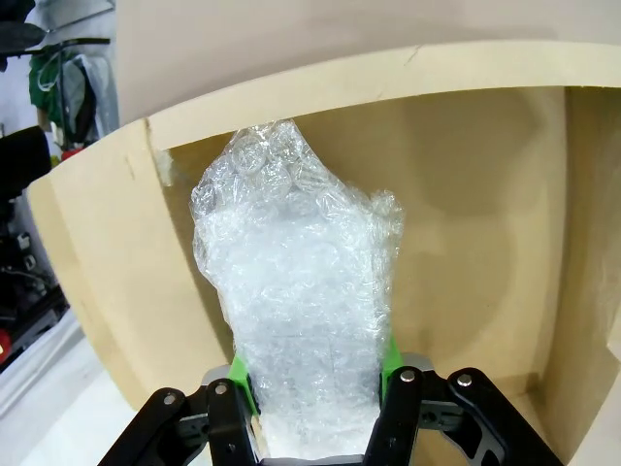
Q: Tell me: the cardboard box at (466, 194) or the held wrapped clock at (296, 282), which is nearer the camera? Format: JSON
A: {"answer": "held wrapped clock"}
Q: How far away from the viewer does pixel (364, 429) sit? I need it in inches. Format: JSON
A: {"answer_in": 4.8}
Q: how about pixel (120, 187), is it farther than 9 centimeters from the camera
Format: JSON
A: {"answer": true}
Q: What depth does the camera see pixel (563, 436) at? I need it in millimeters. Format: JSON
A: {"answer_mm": 151}
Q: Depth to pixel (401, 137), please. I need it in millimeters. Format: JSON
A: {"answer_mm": 177}
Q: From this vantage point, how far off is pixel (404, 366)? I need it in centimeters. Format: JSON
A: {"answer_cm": 10.7}
